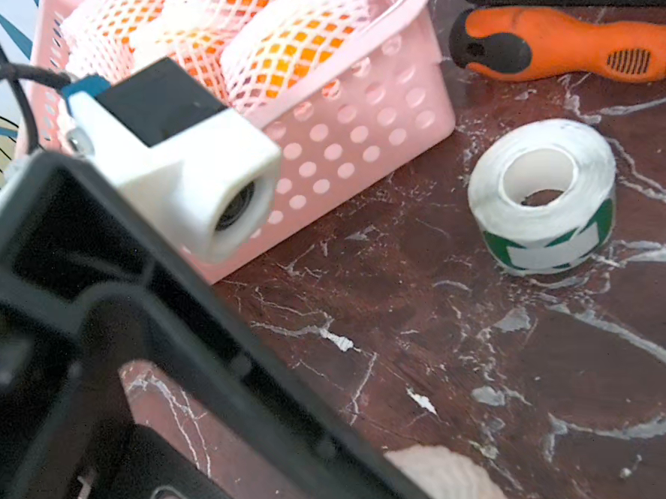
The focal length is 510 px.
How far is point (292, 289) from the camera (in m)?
0.277
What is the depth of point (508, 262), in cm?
21.5
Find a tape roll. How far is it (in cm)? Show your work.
Position in the image: (552, 154)
Edges: (541, 121), (541, 273)
Size in pixels = 273 - 121 = 152 px
Real size ≈ 5.9 cm
Distance from the camera = focal length · real size / size in pixels = 510 · 5.9 / 152 = 19.8 cm
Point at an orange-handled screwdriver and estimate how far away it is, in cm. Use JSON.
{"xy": [512, 41], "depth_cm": 23.7}
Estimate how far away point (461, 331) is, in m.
0.221
